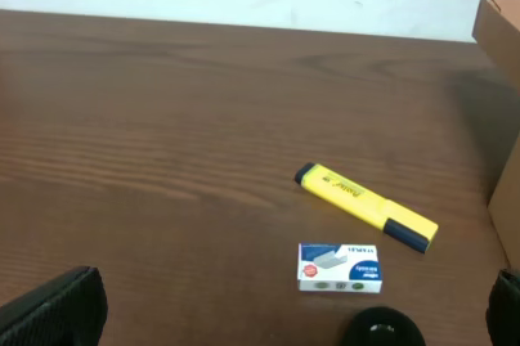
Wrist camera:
Which way is the yellow highlighter @ column 400, row 224, left or right of the gripper jaws?
right
Estimate how much forward motion is left before the fingertips come level with the yellow highlighter @ column 400, row 224.
~17.4 cm
